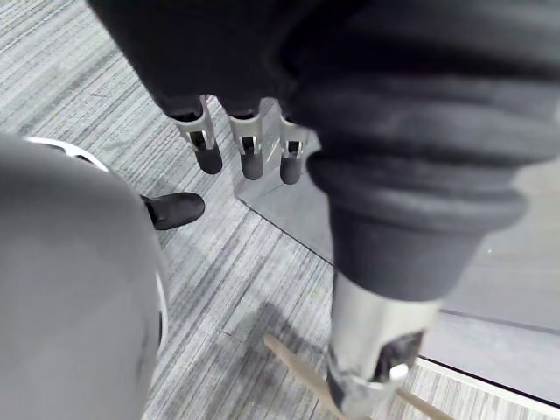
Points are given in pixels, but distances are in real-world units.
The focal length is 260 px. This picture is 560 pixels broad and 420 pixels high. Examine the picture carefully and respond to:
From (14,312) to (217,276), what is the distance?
47.2 cm

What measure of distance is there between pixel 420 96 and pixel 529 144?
0.02m

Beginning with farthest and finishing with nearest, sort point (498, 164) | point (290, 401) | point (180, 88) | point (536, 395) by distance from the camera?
point (290, 401), point (536, 395), point (180, 88), point (498, 164)

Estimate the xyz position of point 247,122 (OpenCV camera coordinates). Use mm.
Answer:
(-20, -48, 133)

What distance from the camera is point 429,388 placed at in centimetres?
78.6

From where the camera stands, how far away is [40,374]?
12.0 cm

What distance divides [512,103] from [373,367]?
86mm

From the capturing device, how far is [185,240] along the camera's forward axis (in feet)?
1.84

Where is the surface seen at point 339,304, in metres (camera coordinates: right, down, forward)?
(0.016, 0.027, 0.080)

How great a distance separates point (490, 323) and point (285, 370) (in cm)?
43.7

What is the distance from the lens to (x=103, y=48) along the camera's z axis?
0.55 metres

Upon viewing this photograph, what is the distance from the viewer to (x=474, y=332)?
530mm

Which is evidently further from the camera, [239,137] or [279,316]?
[279,316]

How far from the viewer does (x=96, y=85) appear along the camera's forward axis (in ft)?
1.75

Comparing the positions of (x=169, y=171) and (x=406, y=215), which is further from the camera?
(x=169, y=171)

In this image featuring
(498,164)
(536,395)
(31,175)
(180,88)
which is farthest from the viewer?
(536,395)

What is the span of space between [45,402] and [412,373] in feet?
2.90

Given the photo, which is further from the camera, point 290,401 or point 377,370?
point 290,401

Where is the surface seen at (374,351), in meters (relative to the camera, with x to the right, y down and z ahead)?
(0.029, 0.043, 0.085)

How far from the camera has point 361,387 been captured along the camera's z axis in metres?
0.10

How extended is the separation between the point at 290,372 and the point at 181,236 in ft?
1.30

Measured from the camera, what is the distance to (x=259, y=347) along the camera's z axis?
23.36 inches

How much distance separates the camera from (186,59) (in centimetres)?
6.2
